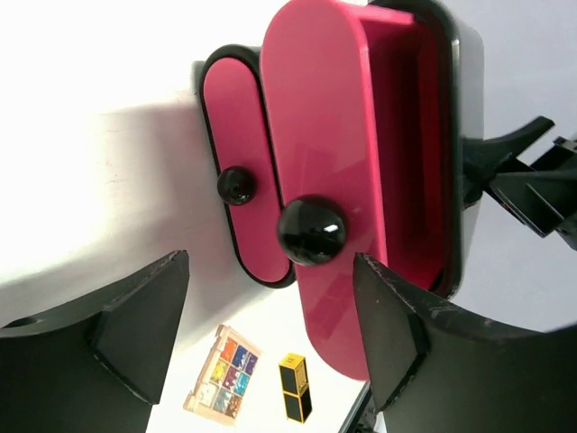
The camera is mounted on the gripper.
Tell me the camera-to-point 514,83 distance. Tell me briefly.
About 565mm from the camera.
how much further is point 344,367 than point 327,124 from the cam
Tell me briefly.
Something like 41mm.
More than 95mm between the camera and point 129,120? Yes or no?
Yes
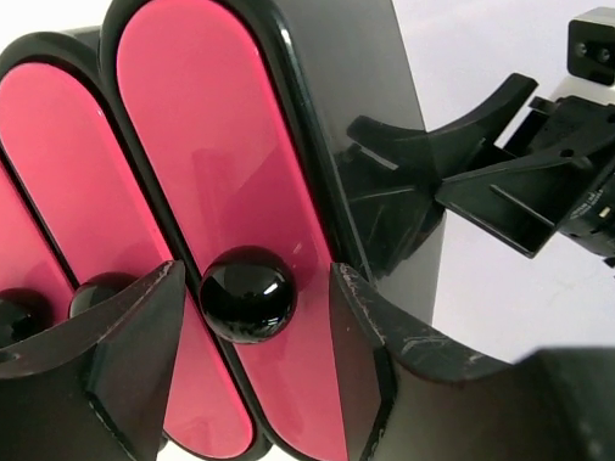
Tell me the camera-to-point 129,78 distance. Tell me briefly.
About 140mm from the camera.
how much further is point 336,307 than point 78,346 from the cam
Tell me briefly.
Something like 50mm.
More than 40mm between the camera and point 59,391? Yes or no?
Yes
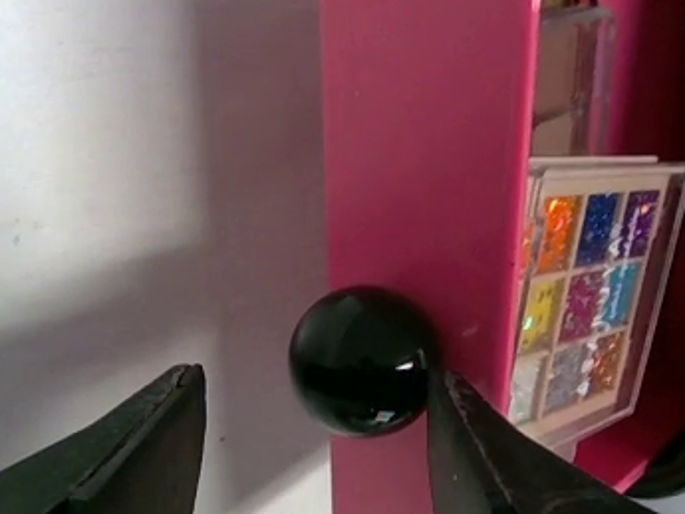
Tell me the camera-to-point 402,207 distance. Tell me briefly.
About 160mm from the camera.
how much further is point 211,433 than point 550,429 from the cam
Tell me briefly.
Something like 39mm.
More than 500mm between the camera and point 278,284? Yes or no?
No
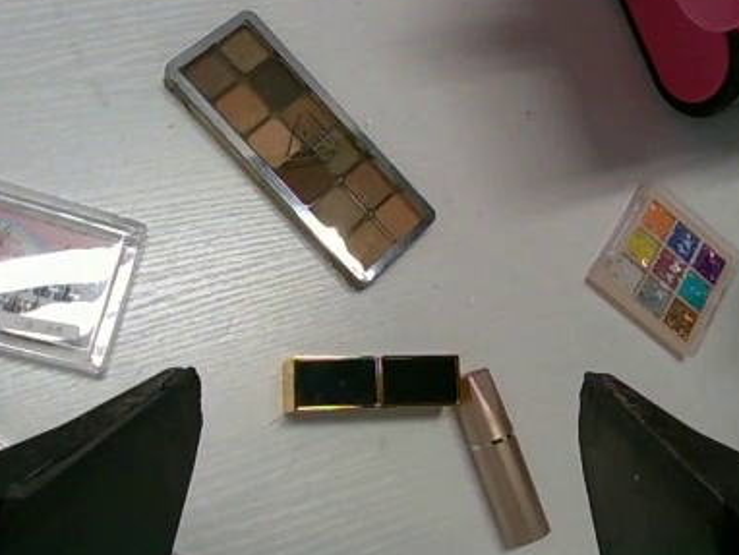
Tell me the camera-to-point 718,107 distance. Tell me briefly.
About 392mm from the camera.
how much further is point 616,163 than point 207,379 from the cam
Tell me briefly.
Something like 86mm.
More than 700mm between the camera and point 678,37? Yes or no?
No
